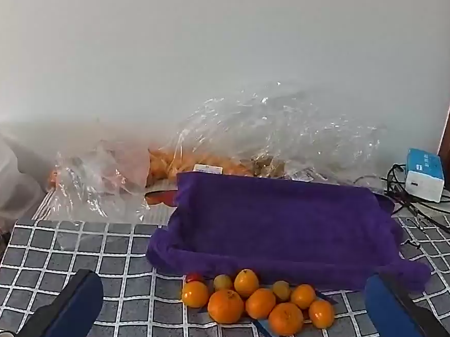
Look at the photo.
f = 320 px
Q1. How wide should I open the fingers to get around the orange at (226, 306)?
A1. Approximately 4.1cm.

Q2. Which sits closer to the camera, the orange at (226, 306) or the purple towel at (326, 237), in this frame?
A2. The orange.

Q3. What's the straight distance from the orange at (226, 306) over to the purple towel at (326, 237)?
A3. Approximately 21.9cm.

